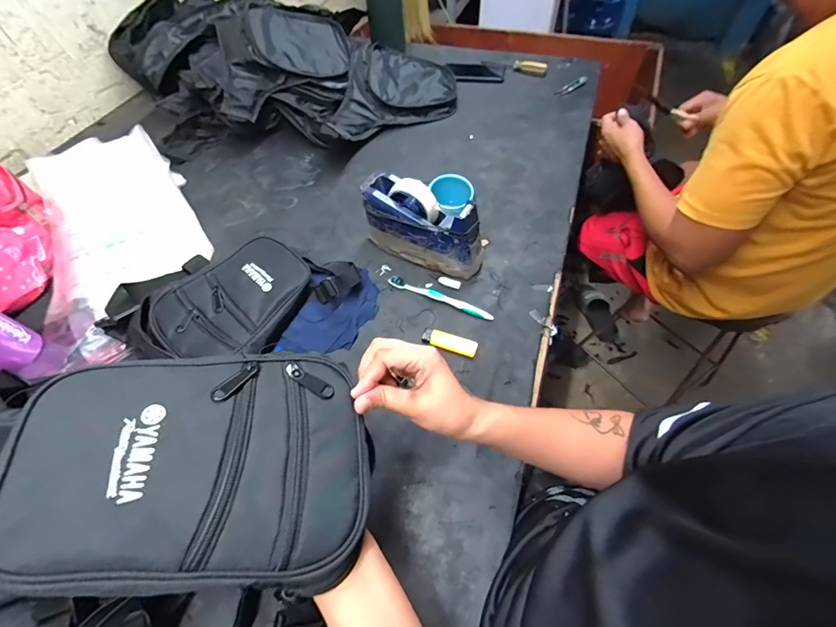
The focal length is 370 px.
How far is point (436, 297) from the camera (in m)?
0.586
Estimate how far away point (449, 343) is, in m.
0.543
